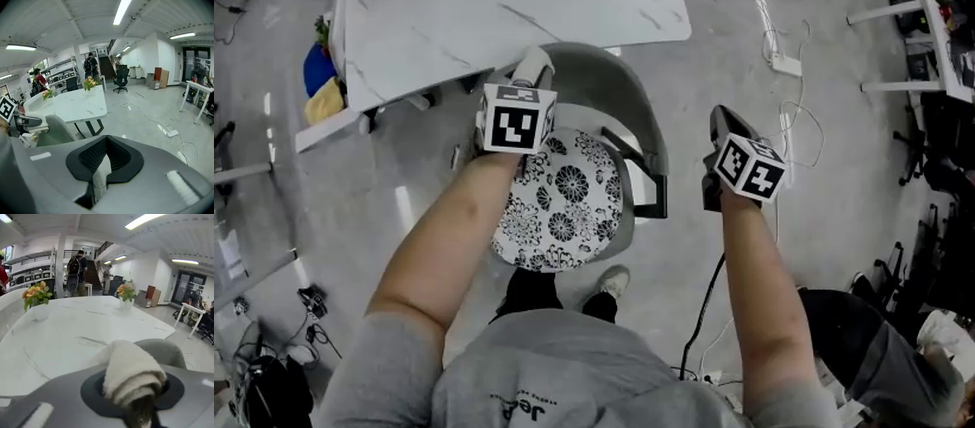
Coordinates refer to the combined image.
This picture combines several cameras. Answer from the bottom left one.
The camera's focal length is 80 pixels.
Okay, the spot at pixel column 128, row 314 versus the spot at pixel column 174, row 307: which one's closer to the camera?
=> the spot at pixel column 128, row 314
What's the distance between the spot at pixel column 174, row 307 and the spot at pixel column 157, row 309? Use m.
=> 2.13 m
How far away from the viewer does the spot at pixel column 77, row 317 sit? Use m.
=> 0.33 m
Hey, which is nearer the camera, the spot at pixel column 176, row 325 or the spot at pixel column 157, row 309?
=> the spot at pixel column 176, row 325
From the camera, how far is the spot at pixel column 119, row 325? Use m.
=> 0.28 m
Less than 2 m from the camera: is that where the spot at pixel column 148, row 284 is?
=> no
